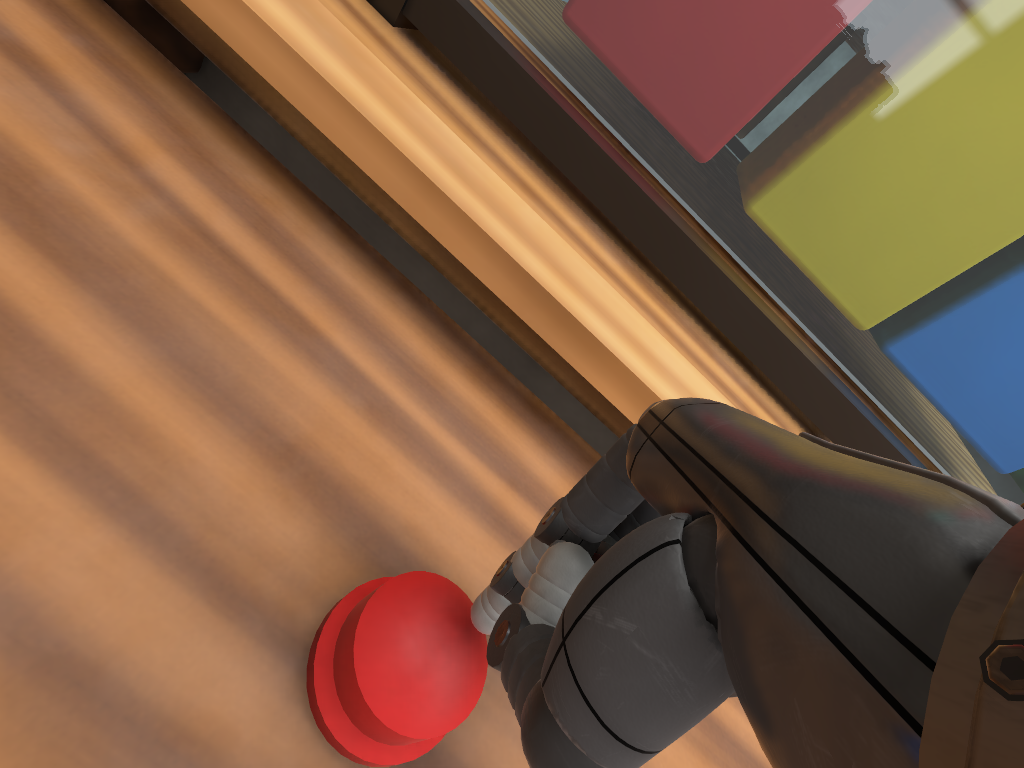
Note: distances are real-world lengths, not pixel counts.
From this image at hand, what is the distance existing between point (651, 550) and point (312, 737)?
4.84 inches

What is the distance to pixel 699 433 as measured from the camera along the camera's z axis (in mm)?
90

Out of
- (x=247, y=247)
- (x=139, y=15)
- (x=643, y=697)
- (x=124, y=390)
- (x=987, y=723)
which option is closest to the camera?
(x=987, y=723)

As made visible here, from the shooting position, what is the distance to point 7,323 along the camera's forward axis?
0.149 meters

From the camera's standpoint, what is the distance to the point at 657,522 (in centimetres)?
7.9

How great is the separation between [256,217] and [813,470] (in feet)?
0.819

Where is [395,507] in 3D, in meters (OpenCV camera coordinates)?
(-0.045, 0.048, 0.195)

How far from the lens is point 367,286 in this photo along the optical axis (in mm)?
256

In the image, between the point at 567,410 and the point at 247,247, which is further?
the point at 567,410

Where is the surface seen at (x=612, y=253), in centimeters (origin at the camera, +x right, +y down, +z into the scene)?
(7.2, -9.3, 35.9)

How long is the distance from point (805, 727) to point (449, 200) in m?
0.216

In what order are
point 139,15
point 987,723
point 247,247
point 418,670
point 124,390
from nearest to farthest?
point 987,723, point 418,670, point 124,390, point 247,247, point 139,15

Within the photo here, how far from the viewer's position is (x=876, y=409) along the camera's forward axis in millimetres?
641

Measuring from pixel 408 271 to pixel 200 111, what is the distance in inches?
6.82

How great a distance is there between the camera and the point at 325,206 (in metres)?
0.272

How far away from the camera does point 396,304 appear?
0.262m

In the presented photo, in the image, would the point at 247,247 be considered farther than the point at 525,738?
Yes

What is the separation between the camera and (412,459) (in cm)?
21.2

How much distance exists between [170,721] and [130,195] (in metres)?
0.188

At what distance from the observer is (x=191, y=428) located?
16.5cm

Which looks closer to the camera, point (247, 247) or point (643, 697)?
point (643, 697)

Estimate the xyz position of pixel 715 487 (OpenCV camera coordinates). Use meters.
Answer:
(0.031, 0.016, 0.076)

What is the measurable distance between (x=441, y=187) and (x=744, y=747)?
0.294 meters
